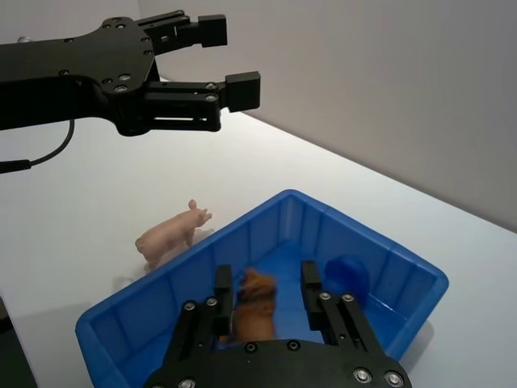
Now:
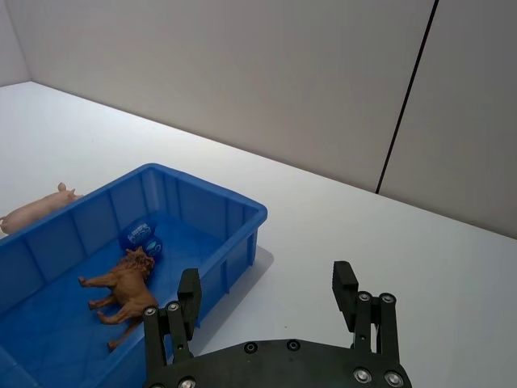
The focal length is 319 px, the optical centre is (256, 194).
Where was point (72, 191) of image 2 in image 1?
[204, 211]
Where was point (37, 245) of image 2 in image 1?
[178, 281]
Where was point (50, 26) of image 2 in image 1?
hidden
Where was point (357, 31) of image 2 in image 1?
out of view
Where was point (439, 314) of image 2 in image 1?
out of view
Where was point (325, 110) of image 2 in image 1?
[502, 138]
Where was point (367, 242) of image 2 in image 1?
out of view
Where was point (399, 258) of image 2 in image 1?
out of view
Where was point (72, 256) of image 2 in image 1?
[205, 291]
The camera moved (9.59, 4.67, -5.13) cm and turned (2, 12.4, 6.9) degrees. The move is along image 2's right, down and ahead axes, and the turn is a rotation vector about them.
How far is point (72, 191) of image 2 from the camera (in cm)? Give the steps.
Same point in image 1: (204, 211)
Lens distortion: small
Corrected for the turn = (204, 211) rotated by (-2, -12.4, -6.9) degrees = (133, 234)
Parallax in x = 133 - 72 = 61 px
Pixels from centre = 133 - 256 = -123 px
Depth = (focal length * move right - pixels from centre * move ahead) / parallax = (319 * 9.59 - (-123) * (-5.13)) / 61 = (3059.21 - 630.99) / 61 = 2428.22 / 61 = 39.8 cm
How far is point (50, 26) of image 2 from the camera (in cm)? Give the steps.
Same point in image 1: hidden, so can't triangulate
Depth by eye: about 72.4 cm
